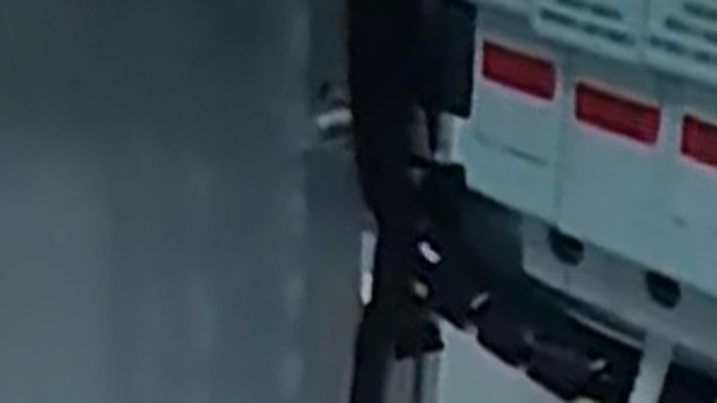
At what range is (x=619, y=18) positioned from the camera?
0.21 metres

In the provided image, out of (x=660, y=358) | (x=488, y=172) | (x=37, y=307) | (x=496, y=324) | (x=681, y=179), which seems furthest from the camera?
(x=37, y=307)

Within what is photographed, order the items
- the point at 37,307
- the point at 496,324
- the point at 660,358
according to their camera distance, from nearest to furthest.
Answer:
the point at 660,358
the point at 496,324
the point at 37,307

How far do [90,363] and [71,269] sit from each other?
0.02 metres

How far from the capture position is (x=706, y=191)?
0.719 feet

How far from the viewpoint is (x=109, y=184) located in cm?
39.5

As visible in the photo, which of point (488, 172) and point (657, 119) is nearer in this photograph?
point (657, 119)

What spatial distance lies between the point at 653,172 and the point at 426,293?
0.11 m

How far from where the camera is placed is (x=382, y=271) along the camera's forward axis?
344mm

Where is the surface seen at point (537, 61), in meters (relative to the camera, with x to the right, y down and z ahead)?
(0.024, -0.019, 0.235)

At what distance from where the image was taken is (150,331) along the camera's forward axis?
40.6 cm

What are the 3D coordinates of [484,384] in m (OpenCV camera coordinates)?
(0.031, 0.046, 0.439)

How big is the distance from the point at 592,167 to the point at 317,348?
0.17 meters

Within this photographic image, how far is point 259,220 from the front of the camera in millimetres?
396

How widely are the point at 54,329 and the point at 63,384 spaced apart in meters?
0.01

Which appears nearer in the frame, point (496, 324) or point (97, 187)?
point (496, 324)

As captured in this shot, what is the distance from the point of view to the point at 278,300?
1.308 feet

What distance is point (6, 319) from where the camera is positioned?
381 millimetres

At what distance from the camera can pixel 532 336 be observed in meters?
0.32

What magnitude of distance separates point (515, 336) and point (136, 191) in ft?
0.37

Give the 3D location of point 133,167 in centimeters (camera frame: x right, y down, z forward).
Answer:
(-5.0, -0.8, 39.5)

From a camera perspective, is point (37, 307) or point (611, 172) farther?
point (37, 307)
